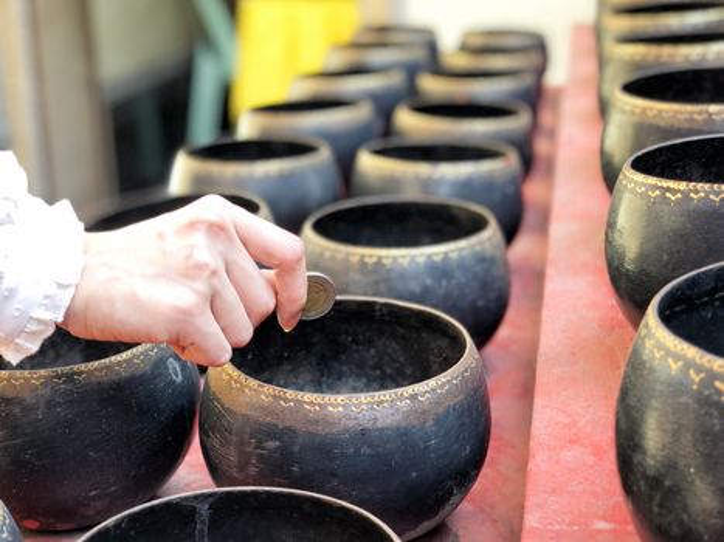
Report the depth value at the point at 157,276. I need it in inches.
That's 36.4in.
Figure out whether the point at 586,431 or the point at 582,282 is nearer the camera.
The point at 586,431 is the nearer one.
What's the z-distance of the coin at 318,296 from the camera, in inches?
It's 41.1in away.
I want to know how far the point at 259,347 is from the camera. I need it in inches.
Maybe 42.6in.
